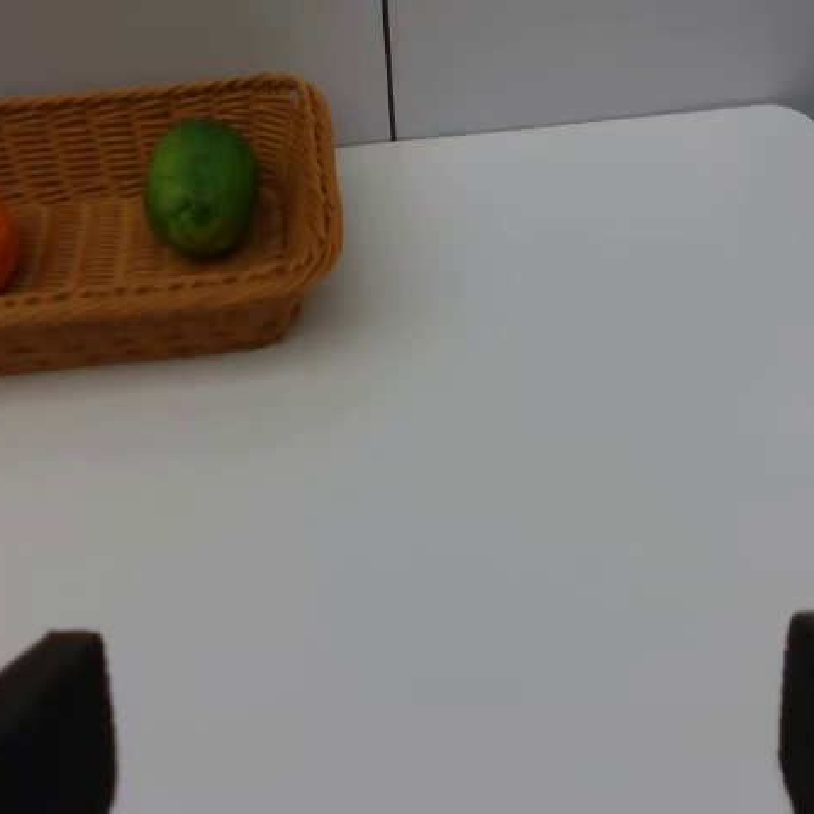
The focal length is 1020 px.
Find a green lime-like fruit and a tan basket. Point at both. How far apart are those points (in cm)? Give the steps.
Green lime-like fruit: pixel (202, 165), depth ≈ 49.0 cm
Tan basket: pixel (97, 295), depth ≈ 44.5 cm
Gap in the image plane ≈ 7.7 cm
Depth gap = 49.0 - 44.5 = 4.5 cm
Distance = sqrt(gap in the image plane^2 + depth gap^2) = sqrt(7.7^2 + 4.5^2) = 8.9 cm
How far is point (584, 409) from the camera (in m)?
0.463
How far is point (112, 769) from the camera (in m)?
0.120
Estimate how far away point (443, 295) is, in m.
0.524
